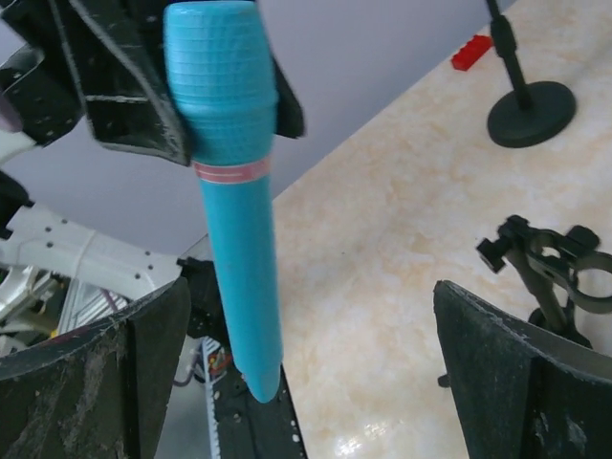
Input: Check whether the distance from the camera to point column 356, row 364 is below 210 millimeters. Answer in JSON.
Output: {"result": false}
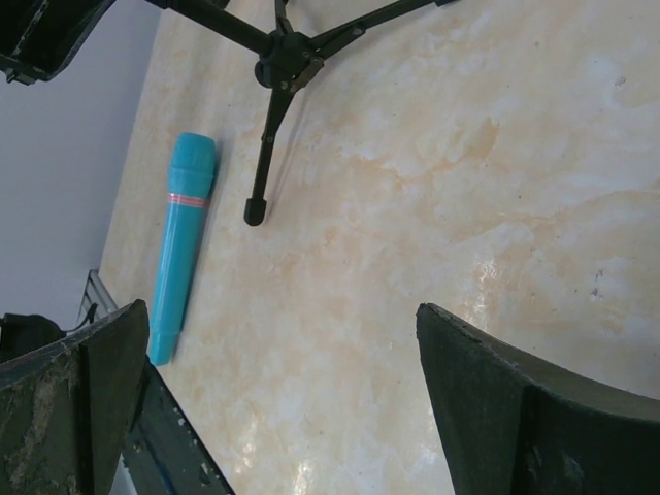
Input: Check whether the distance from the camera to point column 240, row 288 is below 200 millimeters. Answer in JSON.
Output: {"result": false}
